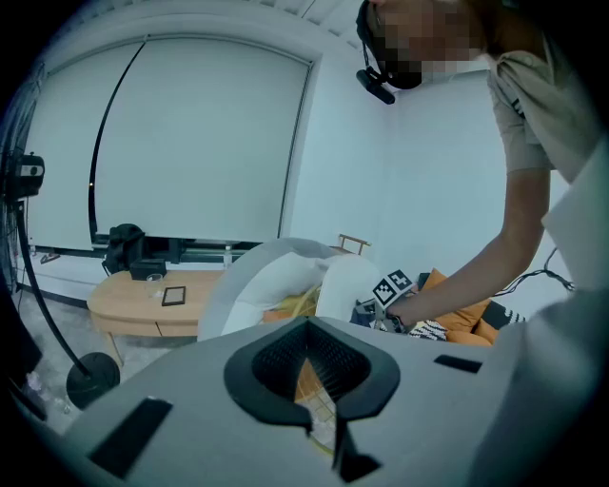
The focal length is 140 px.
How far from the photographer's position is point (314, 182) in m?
1.12

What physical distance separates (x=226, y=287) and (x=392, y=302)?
1.625ft

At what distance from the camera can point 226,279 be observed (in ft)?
1.52

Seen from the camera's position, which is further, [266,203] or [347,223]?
[347,223]

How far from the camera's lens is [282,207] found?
1237 millimetres

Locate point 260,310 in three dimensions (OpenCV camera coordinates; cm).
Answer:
(-15.3, 23.3, 45.6)

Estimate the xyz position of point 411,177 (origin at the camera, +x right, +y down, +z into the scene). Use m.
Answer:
(1.087, -0.669, 1.191)

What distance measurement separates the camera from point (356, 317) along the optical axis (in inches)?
16.56

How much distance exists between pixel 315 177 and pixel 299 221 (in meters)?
0.39

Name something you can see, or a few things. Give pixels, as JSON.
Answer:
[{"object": "chair", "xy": [319, 390]}]

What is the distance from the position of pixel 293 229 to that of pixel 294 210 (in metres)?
0.15

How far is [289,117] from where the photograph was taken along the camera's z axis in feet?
3.38

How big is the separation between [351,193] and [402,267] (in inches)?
35.80

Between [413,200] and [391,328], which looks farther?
[413,200]

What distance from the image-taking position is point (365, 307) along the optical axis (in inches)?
15.16

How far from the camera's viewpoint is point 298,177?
3.459 feet

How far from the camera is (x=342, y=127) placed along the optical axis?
108.6 cm
